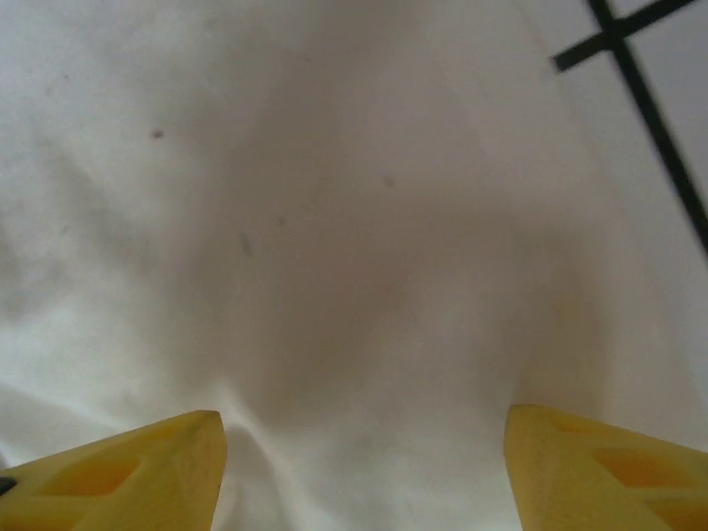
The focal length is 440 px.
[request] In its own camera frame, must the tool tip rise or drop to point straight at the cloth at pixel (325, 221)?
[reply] Up
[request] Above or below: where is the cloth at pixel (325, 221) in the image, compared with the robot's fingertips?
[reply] Above
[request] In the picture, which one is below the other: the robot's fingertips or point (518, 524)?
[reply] Point (518, 524)
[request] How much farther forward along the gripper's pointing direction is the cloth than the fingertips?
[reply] ~33 millimeters
